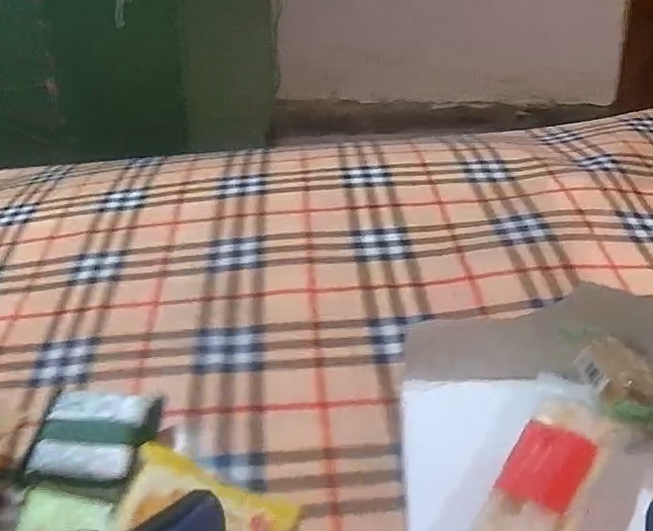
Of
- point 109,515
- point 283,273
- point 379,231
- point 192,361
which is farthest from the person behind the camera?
point 379,231

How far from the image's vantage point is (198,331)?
1.251 feet

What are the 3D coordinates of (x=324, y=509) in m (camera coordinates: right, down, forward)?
(-0.003, 0.103, 0.272)

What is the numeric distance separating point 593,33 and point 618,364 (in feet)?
4.81

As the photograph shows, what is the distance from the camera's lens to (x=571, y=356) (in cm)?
30.7

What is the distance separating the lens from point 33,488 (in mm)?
267

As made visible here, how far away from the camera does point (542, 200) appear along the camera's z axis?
0.48 meters

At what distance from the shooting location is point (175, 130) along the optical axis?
0.78 m

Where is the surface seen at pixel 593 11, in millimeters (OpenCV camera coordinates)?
(627, -642, 1471)

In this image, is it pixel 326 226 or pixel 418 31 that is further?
pixel 418 31

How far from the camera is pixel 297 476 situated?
0.29 metres

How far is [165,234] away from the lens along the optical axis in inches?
18.75

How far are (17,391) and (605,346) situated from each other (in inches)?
12.27

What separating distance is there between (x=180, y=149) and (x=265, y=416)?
0.54 metres

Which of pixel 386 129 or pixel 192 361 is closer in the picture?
pixel 192 361

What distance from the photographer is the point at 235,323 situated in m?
0.39

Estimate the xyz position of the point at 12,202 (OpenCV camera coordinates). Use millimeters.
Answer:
(-281, -61, 551)

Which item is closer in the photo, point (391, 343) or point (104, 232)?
point (391, 343)

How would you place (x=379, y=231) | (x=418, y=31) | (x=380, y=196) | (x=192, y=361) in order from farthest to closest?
(x=418, y=31), (x=380, y=196), (x=379, y=231), (x=192, y=361)

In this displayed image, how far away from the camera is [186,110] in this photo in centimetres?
76.8

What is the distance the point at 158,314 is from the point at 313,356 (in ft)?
0.34

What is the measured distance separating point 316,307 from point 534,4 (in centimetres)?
135.0

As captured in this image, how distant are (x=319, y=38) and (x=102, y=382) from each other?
1.32 metres
